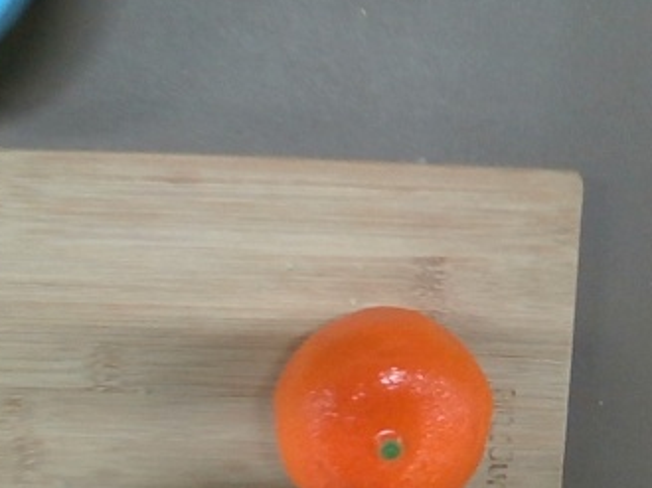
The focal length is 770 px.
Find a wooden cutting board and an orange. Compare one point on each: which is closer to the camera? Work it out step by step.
Wooden cutting board: pixel (143, 289), depth ≈ 28.9 cm
Orange: pixel (380, 398), depth ≈ 23.8 cm
Comparison: 23.8 < 28.9
Closer to the camera: orange
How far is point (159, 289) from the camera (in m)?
0.289
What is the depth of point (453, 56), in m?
0.297
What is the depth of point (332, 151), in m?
0.300
